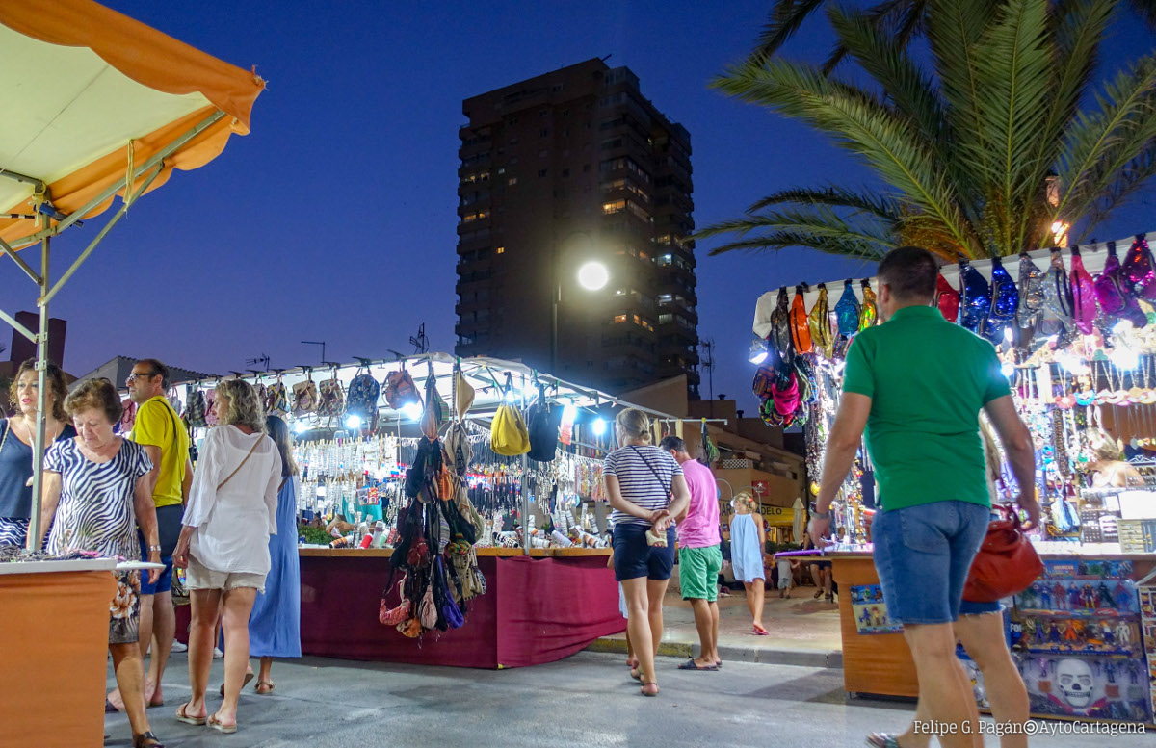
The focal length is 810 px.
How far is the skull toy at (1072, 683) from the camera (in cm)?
478.1
